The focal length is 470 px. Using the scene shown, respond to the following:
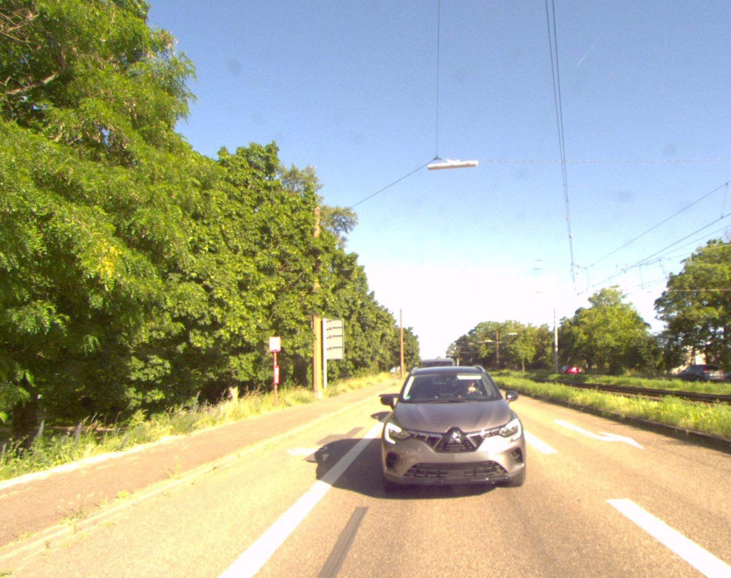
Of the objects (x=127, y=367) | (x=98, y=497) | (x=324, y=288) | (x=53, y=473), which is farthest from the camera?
(x=324, y=288)

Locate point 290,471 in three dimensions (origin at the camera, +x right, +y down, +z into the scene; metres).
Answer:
(-1.27, 3.17, 8.00)

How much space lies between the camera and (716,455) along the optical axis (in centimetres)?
694

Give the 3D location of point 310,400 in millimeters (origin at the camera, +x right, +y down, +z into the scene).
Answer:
(-2595, 5576, 23157)

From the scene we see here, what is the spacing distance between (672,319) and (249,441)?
46.7 m

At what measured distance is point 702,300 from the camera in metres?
43.4

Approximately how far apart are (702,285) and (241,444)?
145ft

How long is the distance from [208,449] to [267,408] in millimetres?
8413

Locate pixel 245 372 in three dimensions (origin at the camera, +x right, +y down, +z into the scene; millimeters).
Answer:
(-5246, 3889, 21847)

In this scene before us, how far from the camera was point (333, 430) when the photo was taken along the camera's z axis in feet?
44.2

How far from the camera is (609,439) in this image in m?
9.23

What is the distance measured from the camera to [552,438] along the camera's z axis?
9.63 metres

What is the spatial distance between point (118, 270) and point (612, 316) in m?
70.5

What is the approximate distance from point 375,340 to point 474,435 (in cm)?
4263

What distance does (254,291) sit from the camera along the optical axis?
1463cm

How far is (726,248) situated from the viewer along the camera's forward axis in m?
39.3

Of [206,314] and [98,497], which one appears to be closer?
[98,497]

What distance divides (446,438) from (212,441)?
8.42 metres

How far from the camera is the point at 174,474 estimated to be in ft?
25.9

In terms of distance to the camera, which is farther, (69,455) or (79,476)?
(69,455)

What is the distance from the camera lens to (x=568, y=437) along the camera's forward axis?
9665 millimetres

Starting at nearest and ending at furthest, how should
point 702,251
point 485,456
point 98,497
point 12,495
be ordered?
point 485,456, point 98,497, point 12,495, point 702,251

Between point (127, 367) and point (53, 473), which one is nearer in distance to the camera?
point (53, 473)
